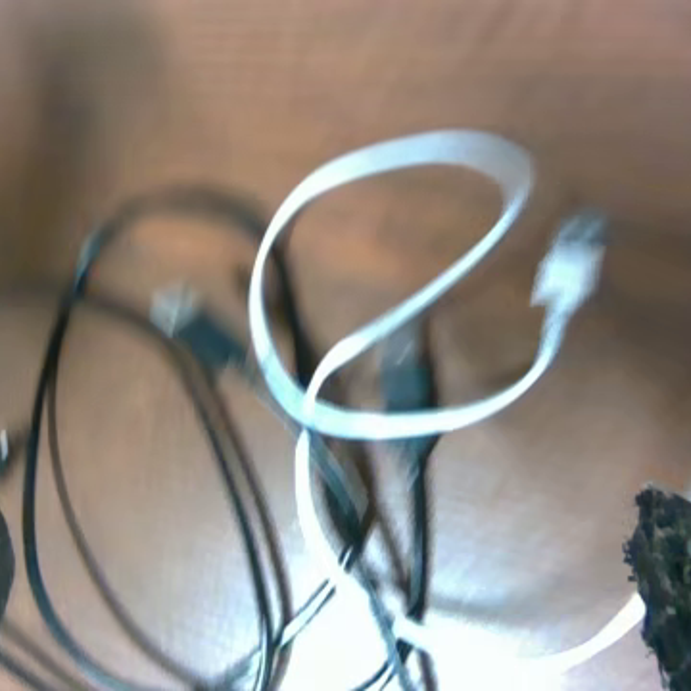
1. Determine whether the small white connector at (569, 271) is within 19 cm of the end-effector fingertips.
yes
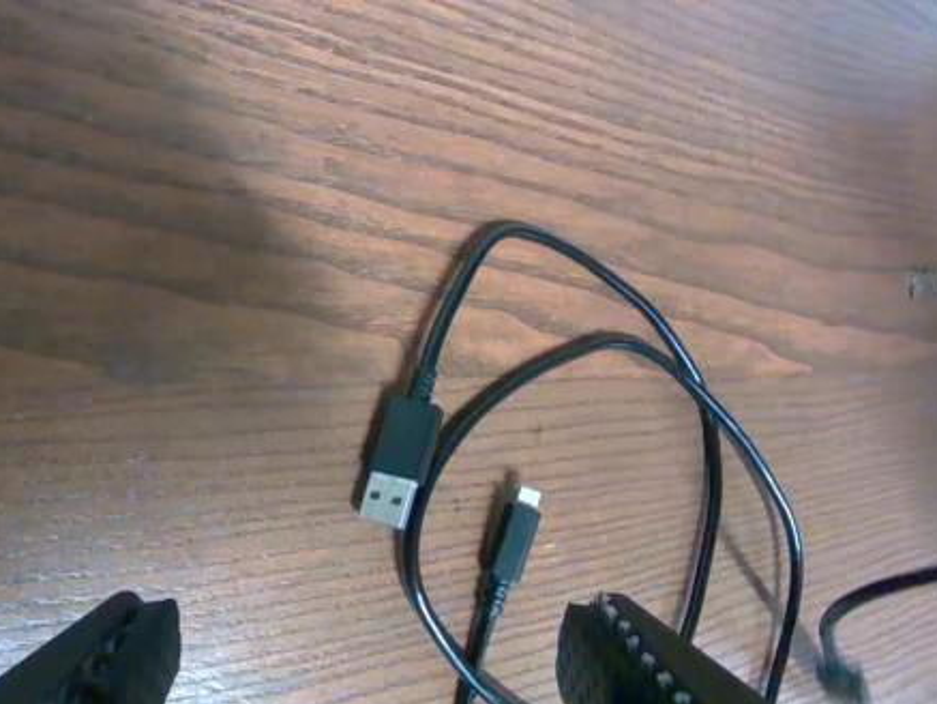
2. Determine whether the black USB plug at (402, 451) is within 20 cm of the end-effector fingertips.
yes
